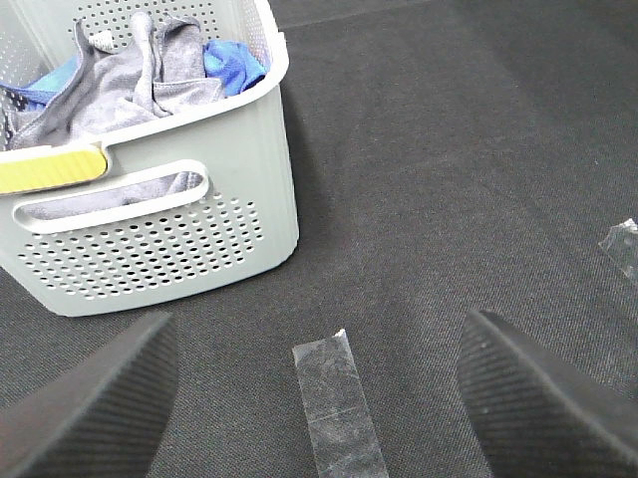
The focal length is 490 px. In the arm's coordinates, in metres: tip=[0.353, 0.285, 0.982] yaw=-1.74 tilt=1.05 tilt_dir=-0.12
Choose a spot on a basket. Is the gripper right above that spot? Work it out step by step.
Basket: pixel (159, 250)
Spot straight below the gripper: below the picture
Gap right in the picture ≈ -0.127 m
Gap up in the picture ≈ 0.160 m
Picture right, in the arm's axes = (cos(yaw), sin(yaw)) = (cos(-1.74), sin(-1.74)) = (-0.168, -0.986)
Picture up, in the arm's axes = (-sin(yaw), cos(yaw)) = (0.986, -0.168)
Move = gap right · picture right + gap up · picture up = -0.127 · (-0.168, -0.986) + 0.160 · (0.986, -0.168) = (0.179, 0.098) m
Goal = tip + move = (0.353, 0.285) + (0.179, 0.098) = (0.532, 0.383) m
Length of the move = √(0.179² + 0.098²) = 0.204 m
Lined up (within 0.02 m)? 0.204 ≥ 0.02, so no
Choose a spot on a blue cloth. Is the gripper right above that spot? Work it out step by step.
Blue cloth: pixel (231, 66)
Spot straight below the gripper: below the picture
Gap right in the picture ≈ -0.096 m
Gap up in the picture ≈ 0.381 m
Picture right, in the arm's axes = (cos(yaw), sin(yaw)) = (cos(-1.74), sin(-1.74)) = (-0.168, -0.986)
Picture up, in the arm's axes = (-sin(yaw), cos(yaw)) = (0.986, -0.168)
Move = gap right · picture right + gap up · picture up = -0.096 · (-0.168, -0.986) + 0.381 · (0.986, -0.168) = (0.392, 0.031) m
Goal = tip + move = (0.353, 0.285) + (0.392, 0.031) = (0.745, 0.316) m
Length of the move = √(0.392² + 0.031²) = 0.393 m
Lined up (within 0.02 m)? 0.393 ≥ 0.02, so no
